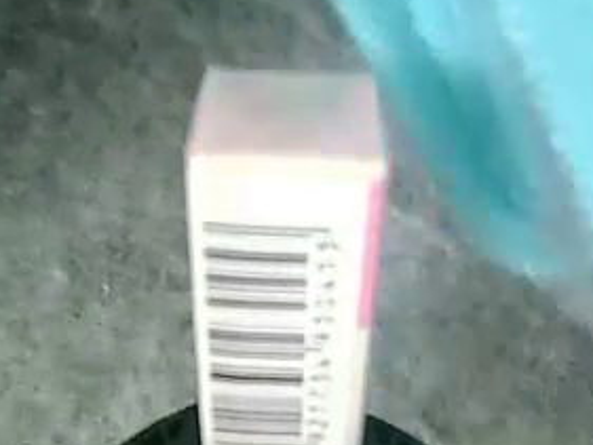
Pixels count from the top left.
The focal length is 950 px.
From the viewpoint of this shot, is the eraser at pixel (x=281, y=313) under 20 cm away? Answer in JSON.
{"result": true}
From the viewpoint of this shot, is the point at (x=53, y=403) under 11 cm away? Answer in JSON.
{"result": false}
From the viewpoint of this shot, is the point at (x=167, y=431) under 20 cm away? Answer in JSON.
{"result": true}
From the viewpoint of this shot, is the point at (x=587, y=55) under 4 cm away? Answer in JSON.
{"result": false}
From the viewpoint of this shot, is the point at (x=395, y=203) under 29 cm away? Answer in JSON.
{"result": true}
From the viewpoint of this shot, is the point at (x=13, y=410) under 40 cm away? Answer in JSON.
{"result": true}
